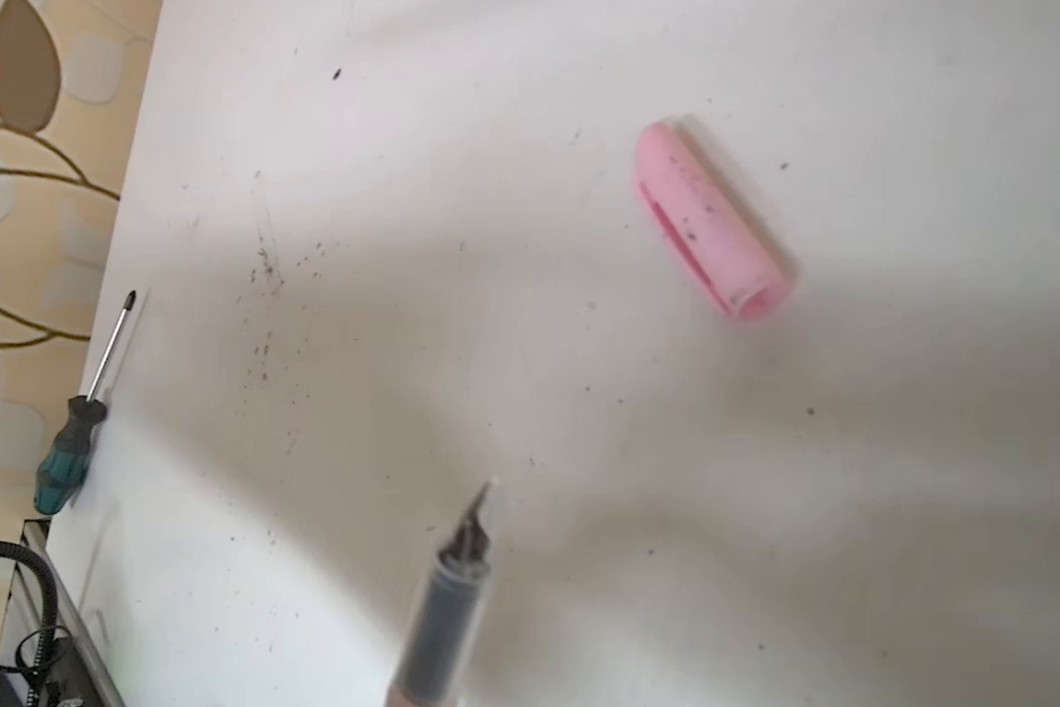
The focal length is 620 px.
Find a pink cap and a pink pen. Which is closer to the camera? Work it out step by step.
Pink cap: pixel (734, 268), depth ≈ 14.5 cm
Pink pen: pixel (451, 606), depth ≈ 9.1 cm
Depths: 9.1 < 14.5
Closer to the camera: pink pen
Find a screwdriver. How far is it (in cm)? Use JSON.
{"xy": [70, 453], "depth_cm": 50.5}
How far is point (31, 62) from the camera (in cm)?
57.1
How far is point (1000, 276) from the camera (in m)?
0.12
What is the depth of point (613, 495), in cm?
17.1
